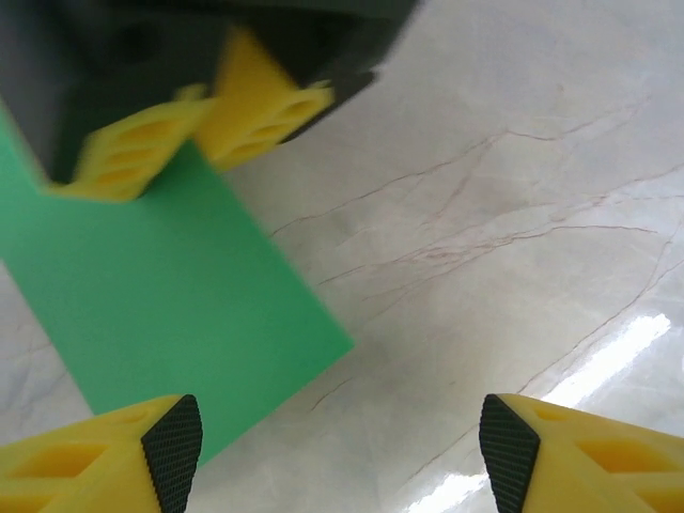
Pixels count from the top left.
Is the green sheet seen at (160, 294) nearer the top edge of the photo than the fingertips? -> Yes.
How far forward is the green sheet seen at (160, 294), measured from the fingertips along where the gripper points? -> About 39 mm.
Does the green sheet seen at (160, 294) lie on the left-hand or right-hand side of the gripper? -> Left.
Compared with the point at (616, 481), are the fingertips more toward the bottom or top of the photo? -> Top.
